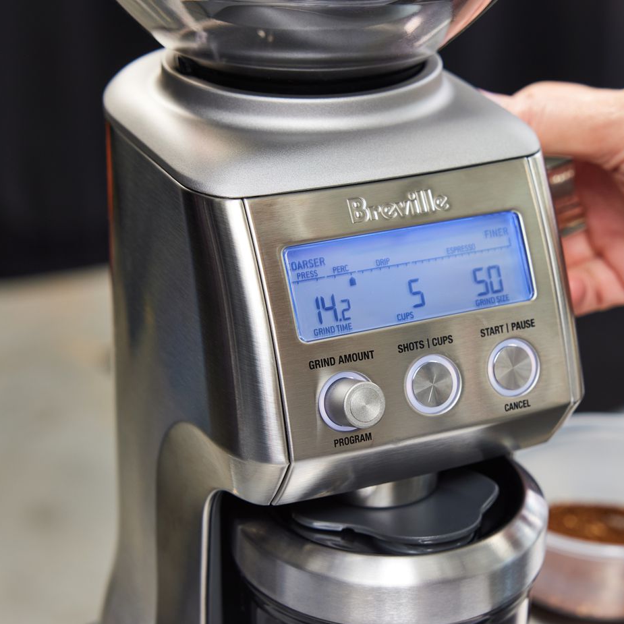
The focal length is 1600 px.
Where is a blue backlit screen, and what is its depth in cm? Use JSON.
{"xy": [407, 275], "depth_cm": 57.0}
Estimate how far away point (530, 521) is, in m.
0.61
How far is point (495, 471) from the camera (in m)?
0.65
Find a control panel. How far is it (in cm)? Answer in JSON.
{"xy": [416, 322], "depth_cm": 57.0}
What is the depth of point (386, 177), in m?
0.57
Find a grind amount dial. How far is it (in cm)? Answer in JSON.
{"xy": [351, 402], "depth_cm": 55.3}
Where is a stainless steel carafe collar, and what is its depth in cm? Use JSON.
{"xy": [394, 575], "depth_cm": 57.5}
